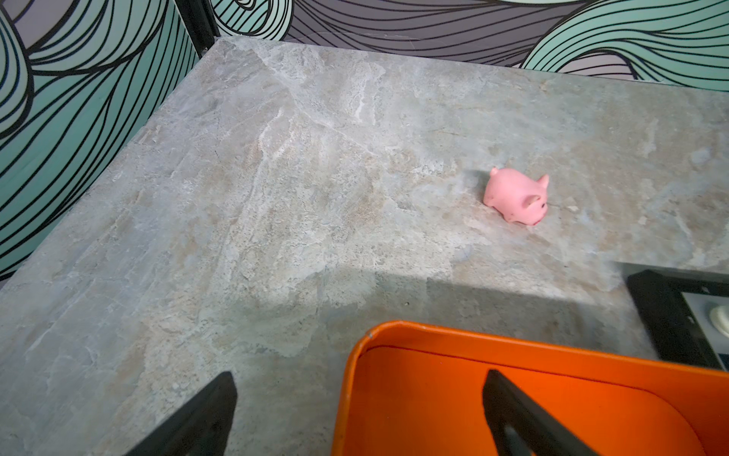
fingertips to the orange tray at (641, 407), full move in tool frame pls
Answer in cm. Move the gripper 15.3 centimeters right, 5.1 centimeters down and 2.1 centimeters forward.
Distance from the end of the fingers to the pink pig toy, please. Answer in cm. 16.4 centimeters.
